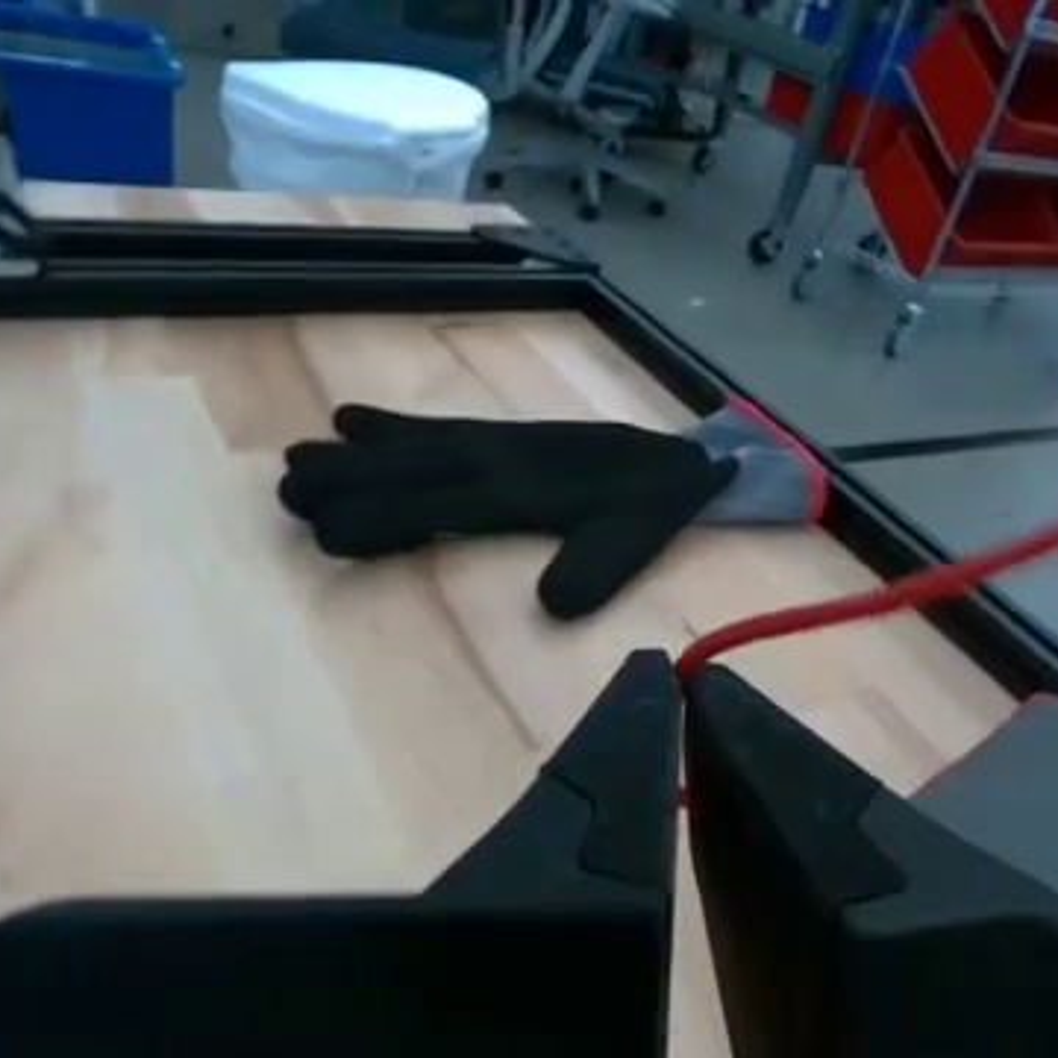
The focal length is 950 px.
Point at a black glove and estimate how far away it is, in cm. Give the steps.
Location: (515, 483)
Opposite edges: (282, 500), (687, 527)
Size in the image = sqrt((687 - 282)^2 + (527 - 500)^2) = 406 px
Physical size ≈ 15.2 cm
Depth = focal length * physical size / size in the image = 950 * 15.2 / 406 = 35.6 cm
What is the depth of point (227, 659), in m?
0.280
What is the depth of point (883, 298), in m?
3.279
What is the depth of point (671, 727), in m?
0.085
